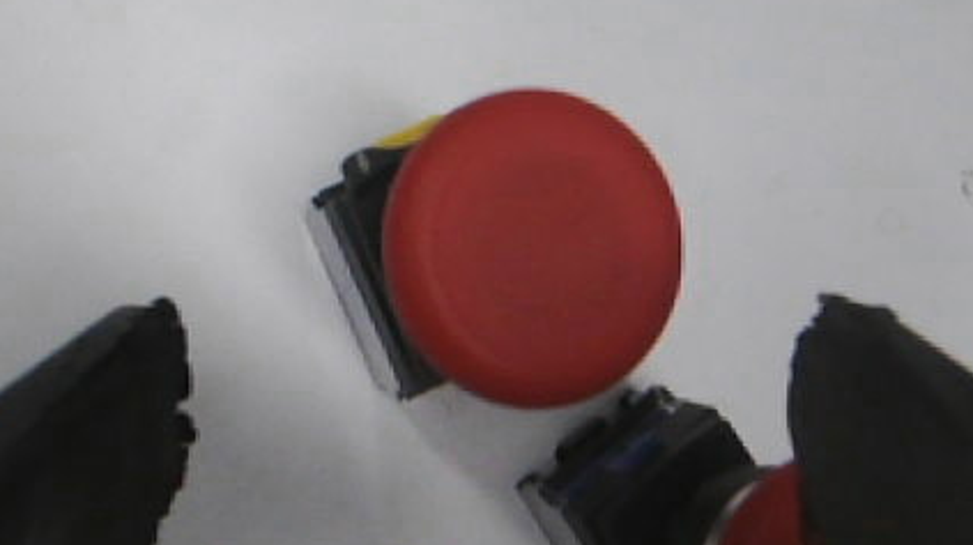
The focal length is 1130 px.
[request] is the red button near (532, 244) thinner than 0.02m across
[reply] No
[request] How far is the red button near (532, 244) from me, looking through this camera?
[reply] 0.138m
